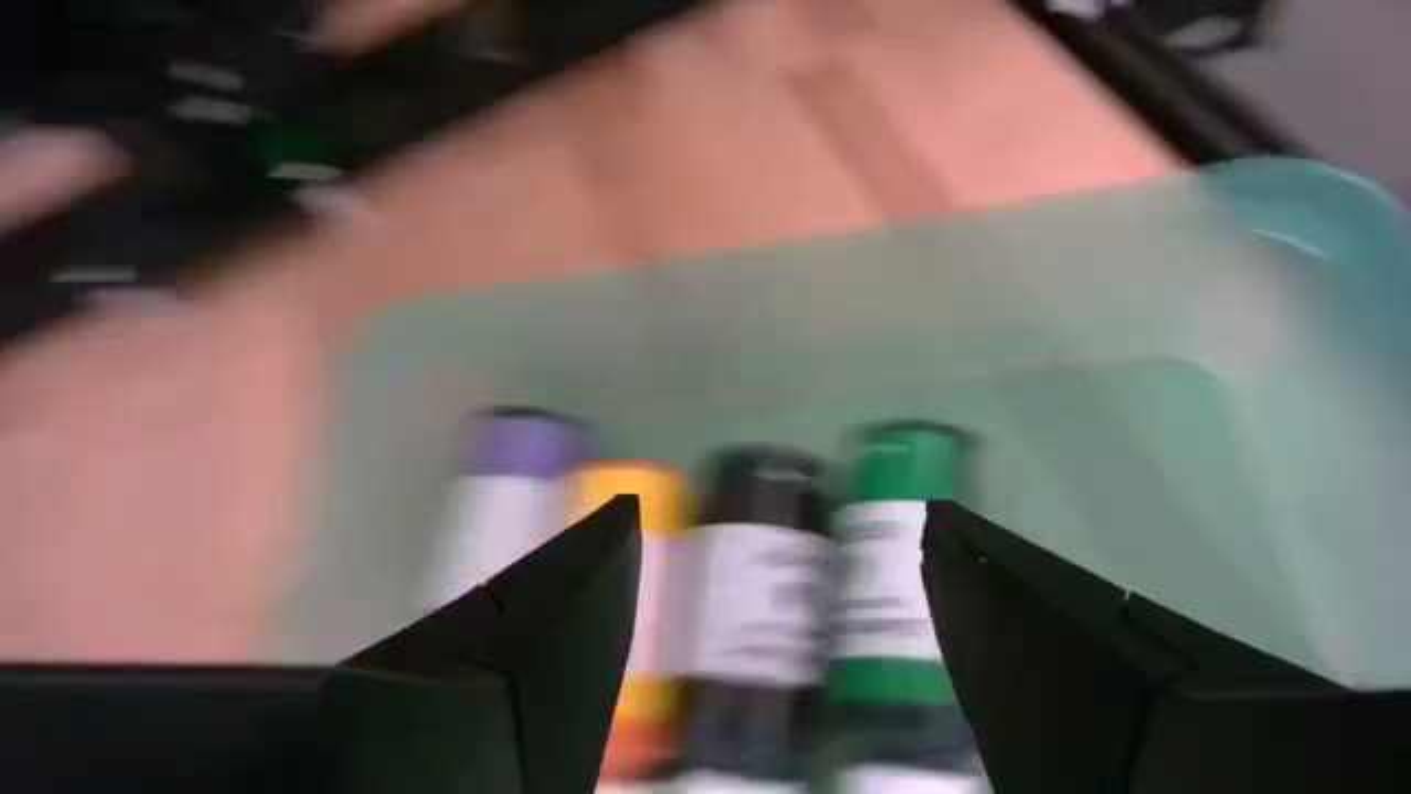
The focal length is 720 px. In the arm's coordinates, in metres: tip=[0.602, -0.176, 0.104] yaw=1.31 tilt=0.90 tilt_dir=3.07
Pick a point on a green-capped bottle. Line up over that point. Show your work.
Green-capped bottle: pixel (891, 578)
Where the gripper would land: (827, 631)
Gap right in the image: about 0.016 m
Gap up in the image: about 0.010 m
Image right, in the arm's axes = (cos(yaw), sin(yaw)) = (cos(1.31), sin(1.31)) = (0.258, 0.966)
Image up, in the arm's axes = (-sin(yaw), cos(yaw)) = (-0.966, 0.258)
Move = gap right * image right + gap up * image up = 0.016 * (0.258, 0.966) + 0.010 * (-0.966, 0.258) = (-0.006, 0.018) m
Target = tip + move = (0.602, -0.176) + (-0.006, 0.018) = (0.596, -0.158) m
Distance to move = sqrt((-0.006)^2 + 0.018^2) = 0.019 m
Lined up before the move (within 0.02 m)? 0.019 < 0.02, so yes
